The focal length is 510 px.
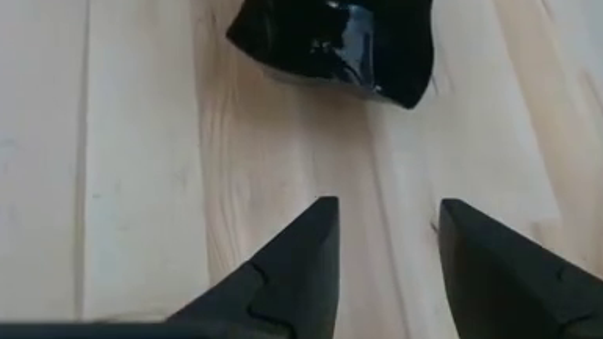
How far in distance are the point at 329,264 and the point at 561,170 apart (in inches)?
8.87

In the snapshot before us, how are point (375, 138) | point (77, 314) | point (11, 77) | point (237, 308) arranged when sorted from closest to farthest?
point (237, 308) < point (77, 314) < point (11, 77) < point (375, 138)

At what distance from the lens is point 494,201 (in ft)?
0.81

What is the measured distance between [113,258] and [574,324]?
0.17 m

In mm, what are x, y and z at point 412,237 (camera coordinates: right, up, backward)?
(51, -31, -230)

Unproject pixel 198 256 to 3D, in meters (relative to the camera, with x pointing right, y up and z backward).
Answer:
(-0.040, -0.034, -0.205)

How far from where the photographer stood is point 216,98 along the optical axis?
9.00 inches

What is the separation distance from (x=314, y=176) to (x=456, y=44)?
4.68 inches

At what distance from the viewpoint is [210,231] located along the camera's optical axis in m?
0.21

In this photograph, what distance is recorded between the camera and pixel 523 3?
0.30 meters

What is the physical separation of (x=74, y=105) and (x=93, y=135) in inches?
0.60

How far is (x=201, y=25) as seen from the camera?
238 mm

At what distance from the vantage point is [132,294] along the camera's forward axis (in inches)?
7.68

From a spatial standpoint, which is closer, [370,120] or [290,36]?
[290,36]

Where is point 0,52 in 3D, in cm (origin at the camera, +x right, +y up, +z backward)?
(-12.2, 4.8, -21.2)

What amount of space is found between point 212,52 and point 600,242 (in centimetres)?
21.9

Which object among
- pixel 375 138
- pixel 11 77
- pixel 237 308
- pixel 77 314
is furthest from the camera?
pixel 375 138

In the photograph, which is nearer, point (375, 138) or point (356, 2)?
point (356, 2)

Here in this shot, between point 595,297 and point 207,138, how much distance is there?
0.589ft

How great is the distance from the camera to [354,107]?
24.5 centimetres

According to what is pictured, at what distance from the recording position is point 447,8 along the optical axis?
0.28 metres

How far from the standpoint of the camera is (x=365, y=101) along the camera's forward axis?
0.811ft

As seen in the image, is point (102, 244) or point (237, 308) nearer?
point (237, 308)
